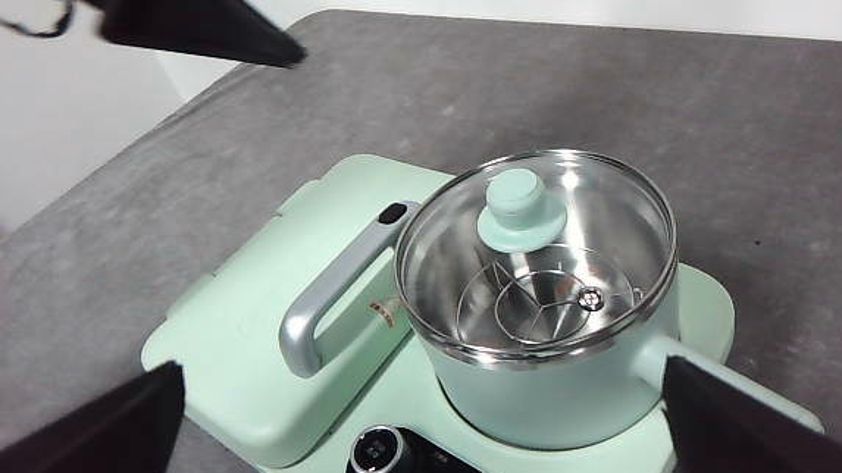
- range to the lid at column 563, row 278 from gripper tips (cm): 26.6
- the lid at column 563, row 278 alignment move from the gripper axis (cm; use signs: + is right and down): (7.9, 9.5)
